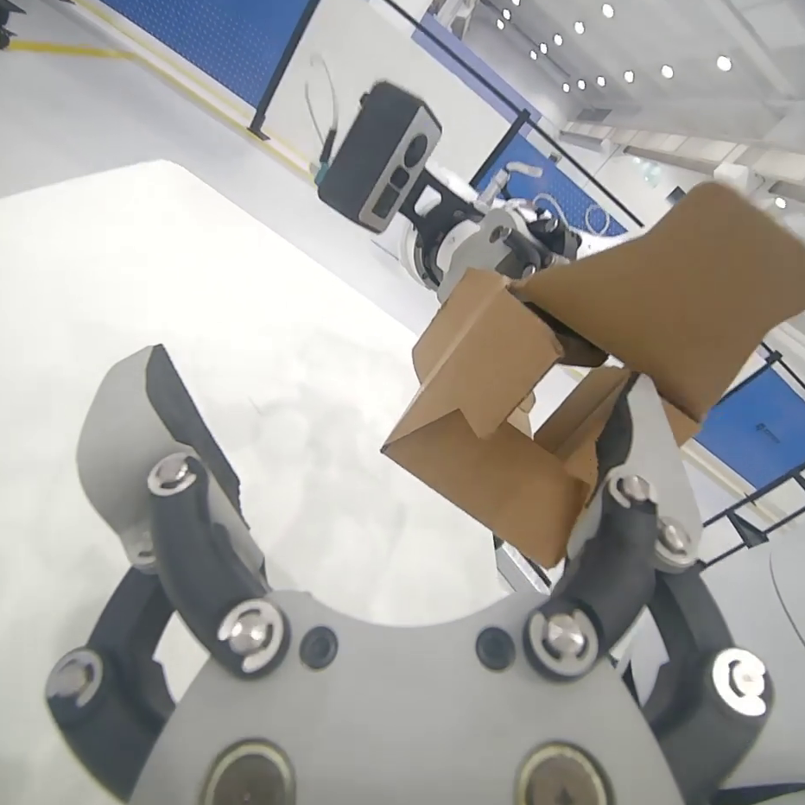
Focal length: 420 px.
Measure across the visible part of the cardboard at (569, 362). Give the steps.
True span ≈ 12.7 cm
Edges: (440, 493), (737, 195)
Span in pixels = √((737 - 440)² + (493 - 195)²) = 421 px
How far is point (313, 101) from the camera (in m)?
2.68
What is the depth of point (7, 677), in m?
0.17
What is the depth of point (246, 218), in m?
0.61
